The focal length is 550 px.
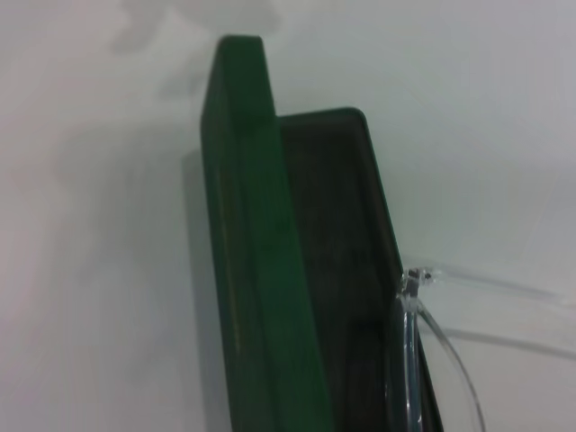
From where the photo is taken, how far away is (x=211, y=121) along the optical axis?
0.753ft

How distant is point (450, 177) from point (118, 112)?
6.71 inches

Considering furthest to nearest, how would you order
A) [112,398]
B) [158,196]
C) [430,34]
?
[430,34], [158,196], [112,398]

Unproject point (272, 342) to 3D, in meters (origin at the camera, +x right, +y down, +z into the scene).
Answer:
(-0.003, 0.036, 0.160)

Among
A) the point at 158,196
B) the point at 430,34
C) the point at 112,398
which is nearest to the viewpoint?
the point at 112,398

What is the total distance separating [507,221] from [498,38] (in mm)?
110

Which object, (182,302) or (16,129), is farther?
(16,129)

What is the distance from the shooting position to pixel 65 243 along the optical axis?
0.255 meters

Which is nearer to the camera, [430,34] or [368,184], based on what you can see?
[368,184]

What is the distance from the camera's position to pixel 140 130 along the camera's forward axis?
27.9 centimetres

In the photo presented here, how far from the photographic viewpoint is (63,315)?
0.792ft

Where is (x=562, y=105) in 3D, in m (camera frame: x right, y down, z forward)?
(0.144, -0.058, 0.284)

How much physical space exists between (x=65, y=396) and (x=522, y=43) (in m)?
0.286

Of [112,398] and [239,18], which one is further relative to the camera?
[239,18]

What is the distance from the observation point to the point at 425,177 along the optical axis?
0.876ft

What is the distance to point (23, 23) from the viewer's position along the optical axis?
309mm

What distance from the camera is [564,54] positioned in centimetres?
29.7

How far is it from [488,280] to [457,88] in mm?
104

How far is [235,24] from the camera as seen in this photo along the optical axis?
307 mm

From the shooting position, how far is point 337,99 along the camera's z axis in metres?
0.286

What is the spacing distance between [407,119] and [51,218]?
7.11 inches

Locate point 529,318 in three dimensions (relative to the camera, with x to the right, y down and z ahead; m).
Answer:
(0.107, 0.043, 0.240)

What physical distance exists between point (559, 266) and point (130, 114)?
21.9cm
